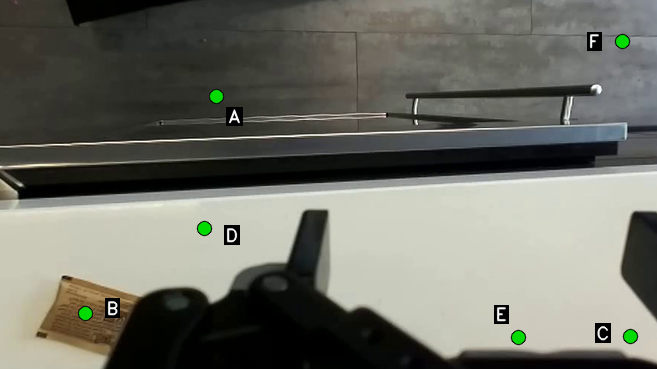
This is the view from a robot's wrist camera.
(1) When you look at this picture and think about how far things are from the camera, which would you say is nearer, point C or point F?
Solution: Point C.
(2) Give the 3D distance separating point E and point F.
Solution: Approximately 123.1 centimeters.
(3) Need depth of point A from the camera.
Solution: Approximately 130.6 centimeters.
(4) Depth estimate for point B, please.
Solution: Approximately 41.7 centimeters.
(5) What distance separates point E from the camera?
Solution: Approximately 49.1 centimeters.
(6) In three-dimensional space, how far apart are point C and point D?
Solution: Approximately 41.1 centimeters.
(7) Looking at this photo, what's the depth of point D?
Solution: Approximately 43.1 centimeters.
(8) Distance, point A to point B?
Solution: Approximately 94.1 centimeters.
